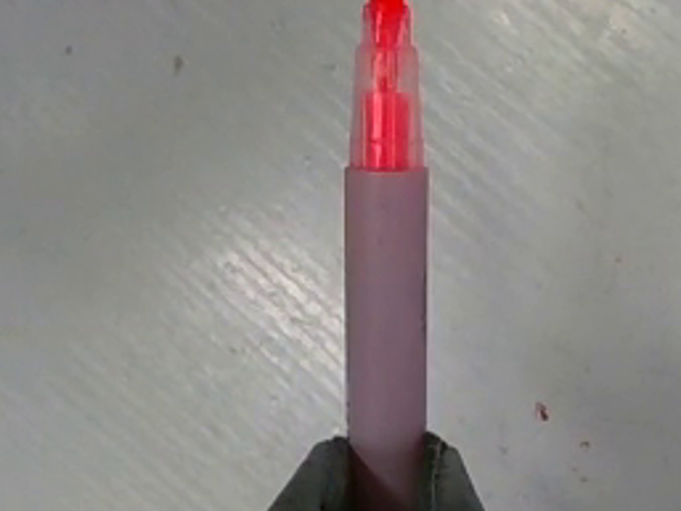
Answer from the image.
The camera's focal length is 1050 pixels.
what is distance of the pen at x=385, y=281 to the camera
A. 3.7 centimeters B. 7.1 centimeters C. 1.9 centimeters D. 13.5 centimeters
D
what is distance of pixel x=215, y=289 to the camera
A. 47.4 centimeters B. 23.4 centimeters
B
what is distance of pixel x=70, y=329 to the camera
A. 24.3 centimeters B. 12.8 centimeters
A
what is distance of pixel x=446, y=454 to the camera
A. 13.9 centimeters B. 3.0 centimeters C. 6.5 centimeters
A
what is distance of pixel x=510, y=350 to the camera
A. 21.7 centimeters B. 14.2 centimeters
A
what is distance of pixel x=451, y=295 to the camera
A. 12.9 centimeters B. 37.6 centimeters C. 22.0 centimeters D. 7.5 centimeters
C
